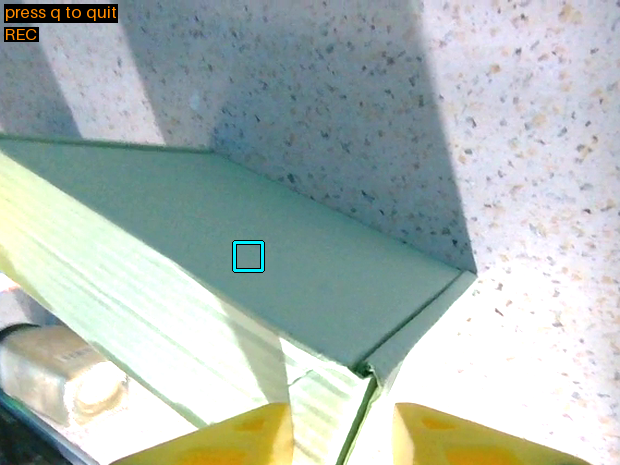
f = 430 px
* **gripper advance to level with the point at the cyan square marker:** 3.9 centimeters
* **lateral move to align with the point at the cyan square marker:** 2.6 centimeters to the left
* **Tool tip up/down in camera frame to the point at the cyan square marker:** up
